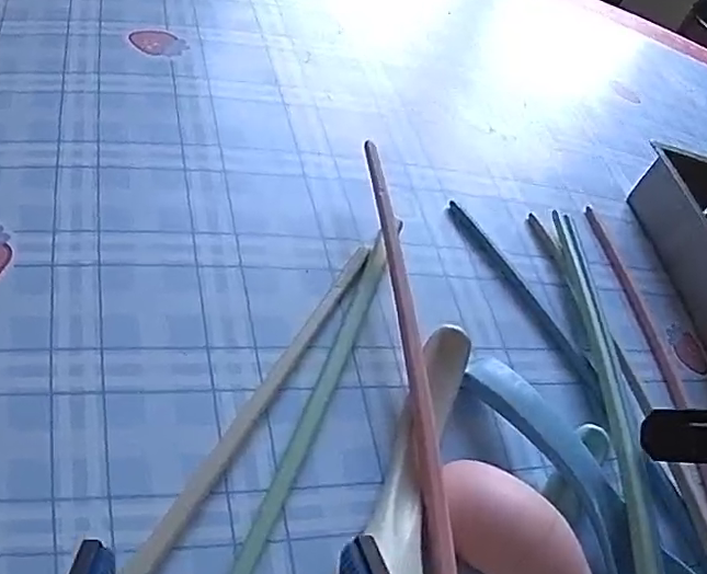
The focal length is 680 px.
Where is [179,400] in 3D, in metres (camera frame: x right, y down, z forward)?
(-0.054, 0.035, 0.201)

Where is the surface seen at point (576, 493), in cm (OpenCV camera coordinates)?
(8.1, 6.9, 22.2)

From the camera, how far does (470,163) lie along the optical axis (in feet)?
1.10

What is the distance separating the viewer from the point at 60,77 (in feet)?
0.91

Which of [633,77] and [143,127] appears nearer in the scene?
[143,127]

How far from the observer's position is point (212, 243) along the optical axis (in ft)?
0.80

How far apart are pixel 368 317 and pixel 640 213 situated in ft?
0.69

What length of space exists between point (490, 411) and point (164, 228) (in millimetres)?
137

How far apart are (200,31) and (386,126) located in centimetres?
11.0

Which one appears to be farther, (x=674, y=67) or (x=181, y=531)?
(x=674, y=67)

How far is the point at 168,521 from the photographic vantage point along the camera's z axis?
175mm

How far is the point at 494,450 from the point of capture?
0.765 ft

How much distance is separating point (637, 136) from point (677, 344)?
0.623ft

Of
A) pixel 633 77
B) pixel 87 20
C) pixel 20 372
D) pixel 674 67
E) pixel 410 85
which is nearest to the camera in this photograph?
pixel 20 372

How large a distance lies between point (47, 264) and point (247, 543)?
117mm

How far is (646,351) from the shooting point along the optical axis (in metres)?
0.30

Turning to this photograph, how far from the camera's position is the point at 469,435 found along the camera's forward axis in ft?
0.77

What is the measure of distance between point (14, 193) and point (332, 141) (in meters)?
0.14

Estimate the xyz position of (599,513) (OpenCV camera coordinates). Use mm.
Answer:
(87, 73, 212)

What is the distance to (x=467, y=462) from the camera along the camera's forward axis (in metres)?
0.22

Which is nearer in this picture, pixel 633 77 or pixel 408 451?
pixel 408 451

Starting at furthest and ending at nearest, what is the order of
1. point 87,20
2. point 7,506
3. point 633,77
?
1. point 633,77
2. point 87,20
3. point 7,506

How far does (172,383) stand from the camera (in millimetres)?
204
